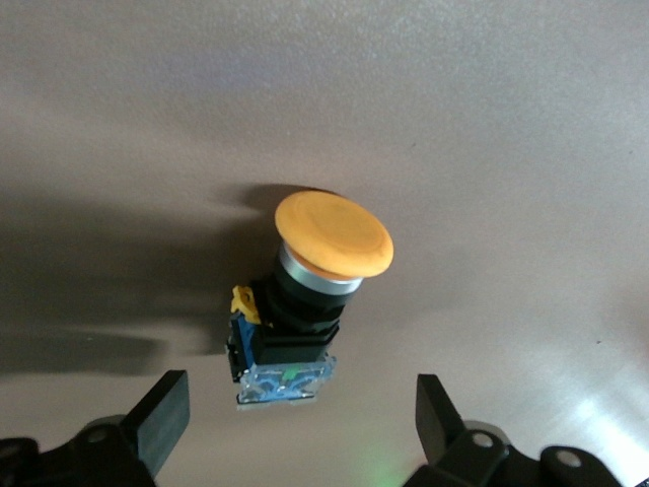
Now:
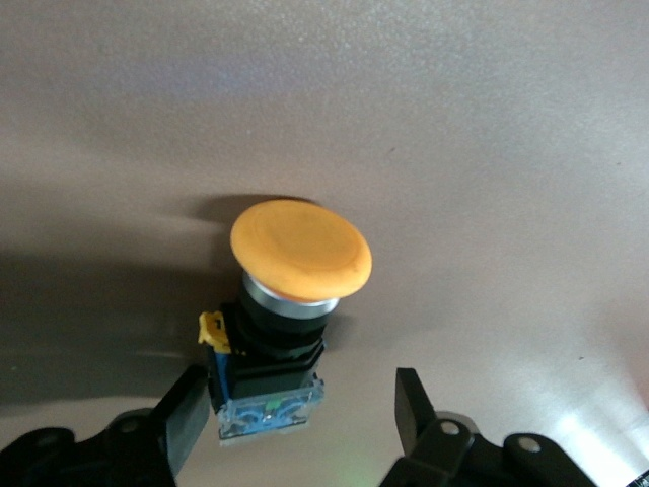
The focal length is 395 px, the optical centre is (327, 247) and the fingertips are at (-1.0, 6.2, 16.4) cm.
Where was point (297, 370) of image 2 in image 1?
[317, 343]
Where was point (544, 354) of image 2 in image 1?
[561, 337]
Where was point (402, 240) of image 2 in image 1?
[422, 227]
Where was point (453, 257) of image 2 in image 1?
[470, 242]
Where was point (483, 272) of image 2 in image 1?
[499, 256]
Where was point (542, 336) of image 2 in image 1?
[558, 319]
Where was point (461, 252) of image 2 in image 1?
[478, 237]
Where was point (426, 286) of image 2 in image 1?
[444, 269]
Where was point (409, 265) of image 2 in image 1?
[428, 249]
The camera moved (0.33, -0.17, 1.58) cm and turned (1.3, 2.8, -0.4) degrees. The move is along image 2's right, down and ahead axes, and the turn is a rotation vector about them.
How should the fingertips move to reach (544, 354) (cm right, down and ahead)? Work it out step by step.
In image 1: (561, 337)
Lens distortion: small
Without the rotation = (561, 337) rotated by (-1.3, -2.8, 0.4) degrees = (536, 345)
Shift in y = 345 - 354 = -9 px, too small to triangulate
Depth by eye: about 27.0 cm
Right of the camera: about 15.0 cm
Down from the camera: about 7.4 cm
Offset = (right, down, depth) - fingertips = (15.0, 7.4, 27.0) - (-1.0, 6.2, 16.4) = (16.0, 1.2, 10.6) cm
Is that point where the fingertips would close? no
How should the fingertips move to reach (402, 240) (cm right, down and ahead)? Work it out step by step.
In image 1: (422, 227)
Lens distortion: small
Without the rotation = (422, 227) rotated by (-1.3, -2.8, 0.4) degrees = (402, 237)
Shift in y = 237 - 240 = -3 px, too small to triangulate
Depth by eye: about 14.9 cm
Right of the camera = (x - centre x) * depth / focal length = (402 - 327) * 14.9 / 395 = 2.8 cm
Down from the camera = (y - centre y) * depth / focal length = (240 - 247) * 14.9 / 395 = -0.3 cm
Offset = (right, down, depth) - fingertips = (2.8, -0.3, 14.9) - (-1.0, 6.2, 16.4) = (3.8, -6.5, -1.5) cm
Is that point where the fingertips would close? no
